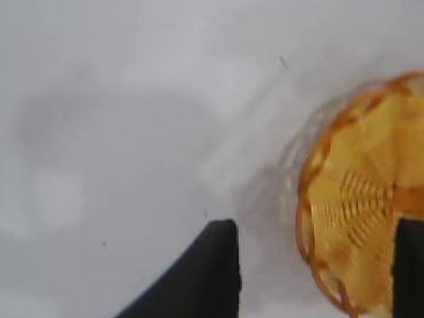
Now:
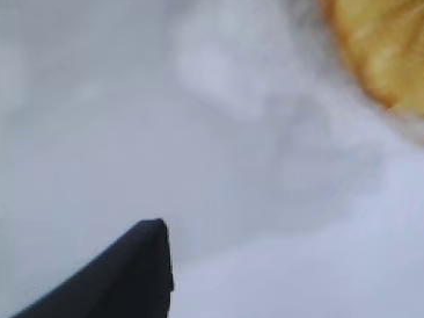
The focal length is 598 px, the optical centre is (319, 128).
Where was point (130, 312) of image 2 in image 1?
on the gripper
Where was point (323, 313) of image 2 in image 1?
out of view
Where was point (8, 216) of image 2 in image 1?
out of view
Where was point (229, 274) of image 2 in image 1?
out of view
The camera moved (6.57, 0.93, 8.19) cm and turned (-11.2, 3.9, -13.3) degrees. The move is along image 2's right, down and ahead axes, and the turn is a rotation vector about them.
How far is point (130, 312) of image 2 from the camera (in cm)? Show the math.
In image 1: it moves with the camera, so can't triangulate
Depth ≈ 9.7 cm
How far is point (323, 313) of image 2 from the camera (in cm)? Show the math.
In image 1: out of view, so can't triangulate
Depth ≈ 25.3 cm
